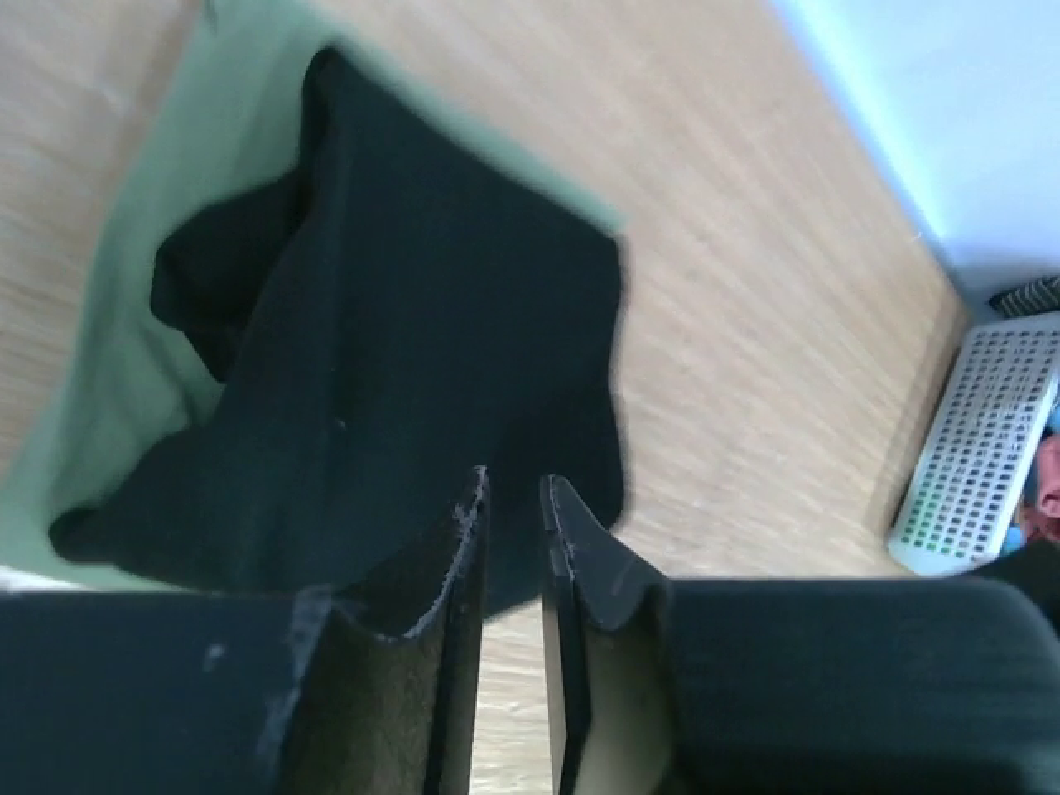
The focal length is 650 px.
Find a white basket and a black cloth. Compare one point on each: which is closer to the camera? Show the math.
White basket: at (963, 497), depth ≈ 62.9 cm
Black cloth: at (403, 315), depth ≈ 25.9 cm
Comparison: 25.9 < 62.9
Closer to the camera: black cloth
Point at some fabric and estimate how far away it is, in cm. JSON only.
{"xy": [138, 385], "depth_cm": 23.1}
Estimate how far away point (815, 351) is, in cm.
53.6
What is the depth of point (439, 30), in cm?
28.9
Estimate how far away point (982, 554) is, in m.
0.591
